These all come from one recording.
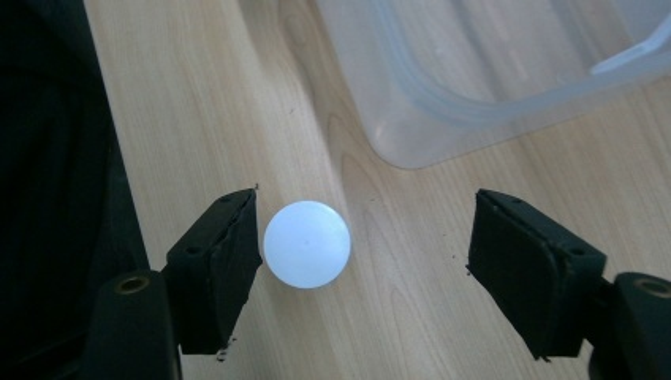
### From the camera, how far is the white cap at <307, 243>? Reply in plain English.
The white cap at <307, 243> sits about 157 mm away.

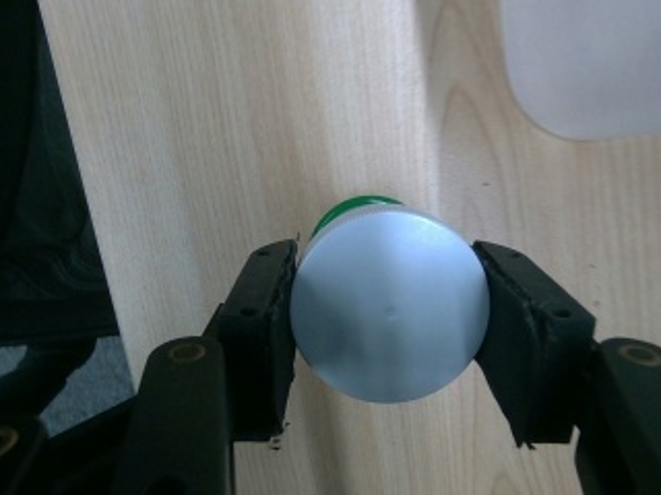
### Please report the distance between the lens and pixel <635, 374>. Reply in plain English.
Close to 62 mm.

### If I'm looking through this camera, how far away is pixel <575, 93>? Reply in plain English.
Its depth is about 151 mm.

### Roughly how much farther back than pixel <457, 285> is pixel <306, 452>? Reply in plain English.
My estimate is 89 mm.

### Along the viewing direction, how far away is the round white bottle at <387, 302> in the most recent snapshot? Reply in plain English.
Its depth is about 84 mm.

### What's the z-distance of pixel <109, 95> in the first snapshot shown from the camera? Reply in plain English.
Somewhere near 222 mm.

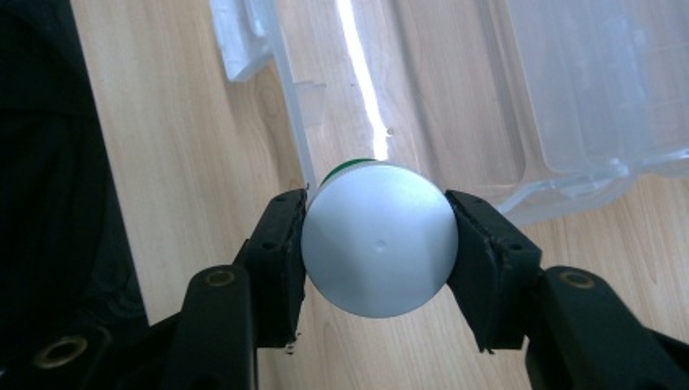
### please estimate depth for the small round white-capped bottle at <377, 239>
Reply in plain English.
Looks like 85 mm.

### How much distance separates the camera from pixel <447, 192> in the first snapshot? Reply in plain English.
The camera is 221 mm from pixel <447, 192> in the first snapshot.

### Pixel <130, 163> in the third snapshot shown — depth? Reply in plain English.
It's about 274 mm away.

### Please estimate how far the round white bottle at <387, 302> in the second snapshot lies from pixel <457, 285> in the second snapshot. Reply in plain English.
It's about 14 mm.

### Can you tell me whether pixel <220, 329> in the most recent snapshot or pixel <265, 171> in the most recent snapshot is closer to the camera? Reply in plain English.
Pixel <220, 329> in the most recent snapshot is in front.

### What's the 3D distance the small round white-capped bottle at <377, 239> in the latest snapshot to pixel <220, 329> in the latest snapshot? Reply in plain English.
Looks like 42 mm.

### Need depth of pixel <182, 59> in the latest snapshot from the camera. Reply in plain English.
Its depth is about 278 mm.

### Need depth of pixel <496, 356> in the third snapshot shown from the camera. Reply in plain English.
Approximately 292 mm.

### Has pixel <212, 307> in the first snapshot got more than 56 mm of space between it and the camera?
yes

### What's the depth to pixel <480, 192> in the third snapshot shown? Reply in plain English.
Depth: 294 mm.

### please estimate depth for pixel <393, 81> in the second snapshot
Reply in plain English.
Roughly 152 mm from the viewpoint.

